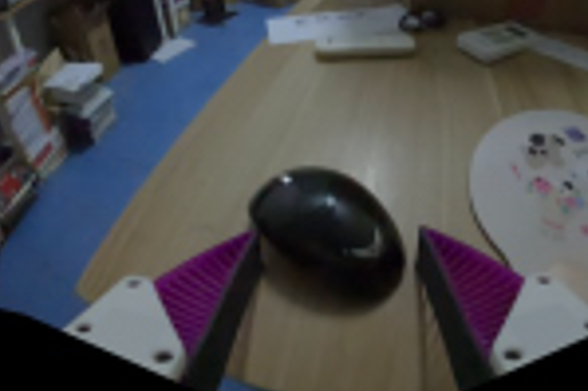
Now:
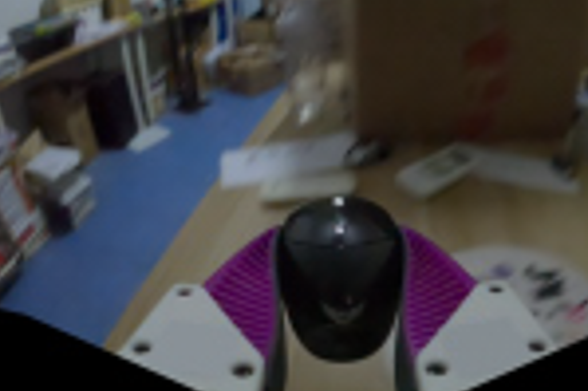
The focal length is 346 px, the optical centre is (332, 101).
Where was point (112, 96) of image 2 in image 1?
[136, 8]
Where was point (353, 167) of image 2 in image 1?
[410, 30]
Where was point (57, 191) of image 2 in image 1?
[77, 105]
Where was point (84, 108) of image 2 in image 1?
[106, 22]
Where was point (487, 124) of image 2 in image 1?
[539, 9]
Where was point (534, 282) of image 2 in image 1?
out of view
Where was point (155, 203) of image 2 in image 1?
[180, 110]
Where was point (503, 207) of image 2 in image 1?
[563, 81]
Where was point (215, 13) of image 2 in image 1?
out of view
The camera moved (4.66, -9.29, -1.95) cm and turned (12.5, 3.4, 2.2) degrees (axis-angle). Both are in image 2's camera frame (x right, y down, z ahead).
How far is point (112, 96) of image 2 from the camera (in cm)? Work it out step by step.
Same point in image 1: (136, 8)
Lens distortion: too large to triangulate
Estimated depth ≈ 188.2 cm
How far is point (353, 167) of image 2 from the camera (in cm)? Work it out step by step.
Same point in image 1: (410, 30)
Lens distortion: small
Without the rotation = (410, 30) rotated by (-12.5, -3.4, -2.2) degrees = (386, 104)
Disparity in y = 104 − 167 = -63 px
Pixels from centre = 104 − 101 = 3 px
Depth = (focal length × move down − pixels from centre × move ahead) / disparity = (346 × (-9.29) − 3 × (-1.95)) / (-63) = (-3214.34 − (-5.85)) / (-63) = -3208.49 / (-63) = 50.9 cm
